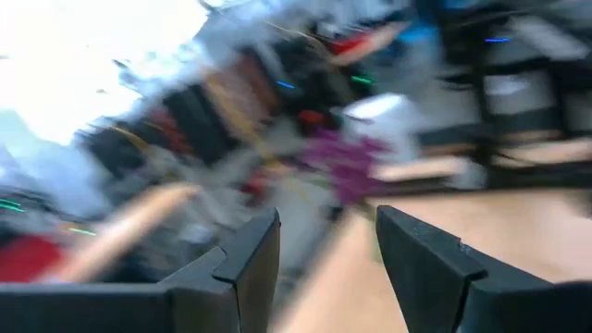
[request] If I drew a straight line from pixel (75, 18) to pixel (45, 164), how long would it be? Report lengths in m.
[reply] About 1.784m.
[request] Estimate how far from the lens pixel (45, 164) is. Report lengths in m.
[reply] Estimated at 2.939m.
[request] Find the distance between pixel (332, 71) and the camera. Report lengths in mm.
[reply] 4412mm from the camera.
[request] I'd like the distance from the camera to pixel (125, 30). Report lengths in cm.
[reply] Somewhere near 368.4cm.
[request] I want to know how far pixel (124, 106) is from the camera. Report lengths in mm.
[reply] 3604mm, roughly.
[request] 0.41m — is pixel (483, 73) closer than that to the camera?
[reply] No
